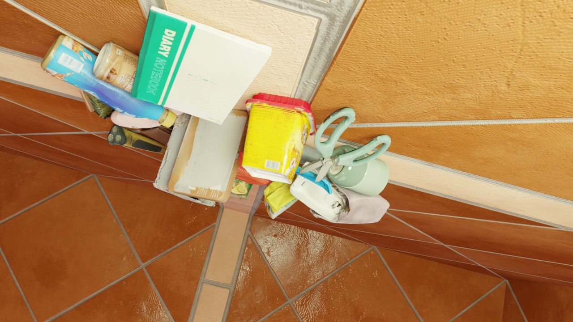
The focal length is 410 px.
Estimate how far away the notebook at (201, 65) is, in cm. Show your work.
Edges: (147, 17), (268, 58)
Real size parallel to the image plane ≈ 17.8 cm
Apparent size = √((268 - 147)² + (58 - 17)²) = 128 px
Distance = focal length · real size / apparent size = 410 · 17.8 / 128 = 57.0 cm
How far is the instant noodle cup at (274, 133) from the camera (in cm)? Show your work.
Edges: (278, 95), (278, 181)
Real size parallel to the image plane ≈ 14.4 cm
Apparent size = 181 - 95 = 86 px
Distance = focal length · real size / apparent size = 410 · 14.4 / 86 = 68.7 cm
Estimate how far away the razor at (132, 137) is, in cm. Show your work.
Edges: (108, 133), (164, 152)
Real size parallel to the image plane ≈ 16.9 cm
Apparent size = √((164 - 108)² + (152 - 133)²) = 59 px
Distance = focal length · real size / apparent size = 410 · 16.9 / 59 = 117.4 cm
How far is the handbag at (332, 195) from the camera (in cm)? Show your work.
Edges: (290, 185), (380, 219)
Real size parallel to the image plane ≈ 21.5 cm
Apparent size = √((380 - 290)² + (219 - 185)²) = 96 px
Distance = focal length · real size / apparent size = 410 · 21.5 / 96 = 91.8 cm
